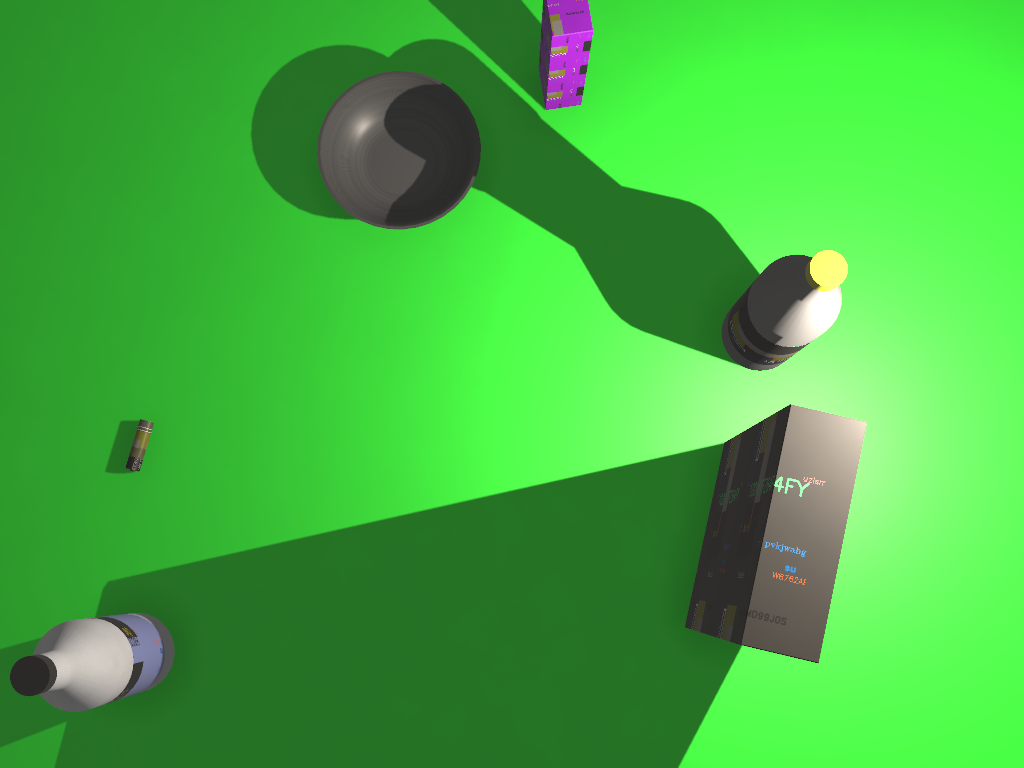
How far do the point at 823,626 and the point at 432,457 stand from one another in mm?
472

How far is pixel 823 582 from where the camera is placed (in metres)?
1.037

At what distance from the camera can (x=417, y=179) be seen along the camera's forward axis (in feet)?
4.605

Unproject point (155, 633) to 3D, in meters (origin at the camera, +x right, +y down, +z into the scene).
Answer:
(-0.333, 0.233, 1.293)

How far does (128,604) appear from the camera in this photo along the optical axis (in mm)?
1349

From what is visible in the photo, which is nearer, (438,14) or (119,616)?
(119,616)

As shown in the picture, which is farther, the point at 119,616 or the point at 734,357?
the point at 734,357

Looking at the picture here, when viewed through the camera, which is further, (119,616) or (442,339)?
(442,339)

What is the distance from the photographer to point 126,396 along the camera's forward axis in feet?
4.516

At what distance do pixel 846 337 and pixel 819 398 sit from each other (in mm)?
68

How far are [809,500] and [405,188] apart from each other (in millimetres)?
566

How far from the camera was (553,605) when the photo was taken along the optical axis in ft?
4.433

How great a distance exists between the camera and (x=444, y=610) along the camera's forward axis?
4.429 ft

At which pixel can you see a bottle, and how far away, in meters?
[96, 661], 1.131 meters

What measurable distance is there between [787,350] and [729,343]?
0.110 metres

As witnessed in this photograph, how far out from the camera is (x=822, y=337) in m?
1.388

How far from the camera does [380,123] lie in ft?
4.620

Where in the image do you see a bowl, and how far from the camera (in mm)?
(399,150), 1408 mm

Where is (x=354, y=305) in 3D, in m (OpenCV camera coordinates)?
(-0.158, -0.079, 1.390)
